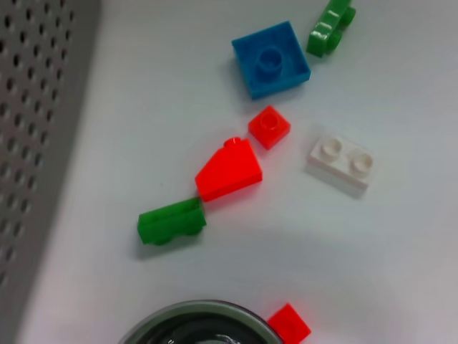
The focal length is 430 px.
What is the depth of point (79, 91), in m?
0.223
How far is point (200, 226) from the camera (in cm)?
20.3
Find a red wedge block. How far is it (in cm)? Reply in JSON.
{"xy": [227, 171], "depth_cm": 20.7}
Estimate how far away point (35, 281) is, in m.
0.210
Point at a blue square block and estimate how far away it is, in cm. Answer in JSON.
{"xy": [271, 59], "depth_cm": 22.7}
